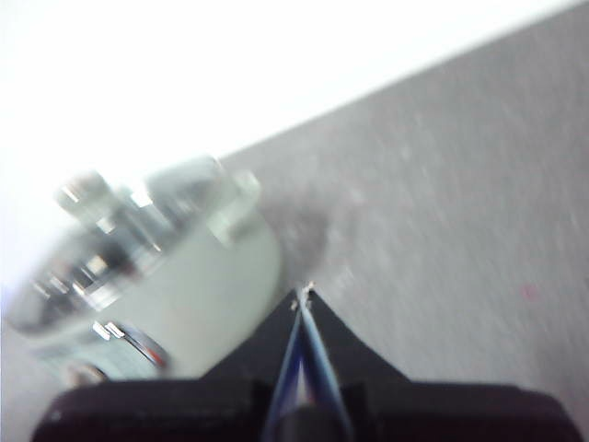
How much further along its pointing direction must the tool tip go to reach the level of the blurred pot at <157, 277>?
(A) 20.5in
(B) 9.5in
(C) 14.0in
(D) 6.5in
(D)
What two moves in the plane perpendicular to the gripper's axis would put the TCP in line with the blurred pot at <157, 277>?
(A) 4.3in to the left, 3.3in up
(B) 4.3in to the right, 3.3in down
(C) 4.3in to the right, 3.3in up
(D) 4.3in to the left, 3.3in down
(D)
